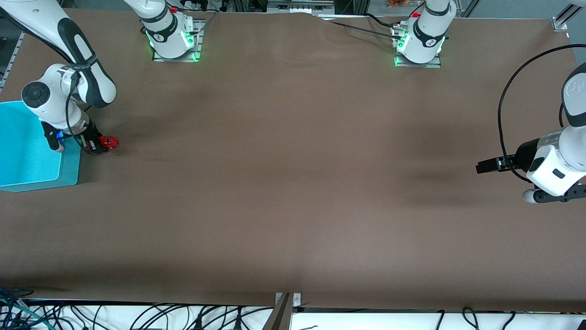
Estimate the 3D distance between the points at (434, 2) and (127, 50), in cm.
121.3
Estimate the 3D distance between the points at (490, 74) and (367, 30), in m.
0.537
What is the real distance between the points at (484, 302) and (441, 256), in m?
0.184
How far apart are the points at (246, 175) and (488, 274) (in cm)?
88.6
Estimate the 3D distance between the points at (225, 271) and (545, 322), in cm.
104.2
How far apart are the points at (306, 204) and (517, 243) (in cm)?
73.1
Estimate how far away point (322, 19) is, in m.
1.274
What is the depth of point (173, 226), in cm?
103.1
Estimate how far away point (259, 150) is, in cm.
112.4
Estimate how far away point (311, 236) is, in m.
1.022
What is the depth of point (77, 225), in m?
1.036
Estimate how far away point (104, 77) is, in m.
0.863
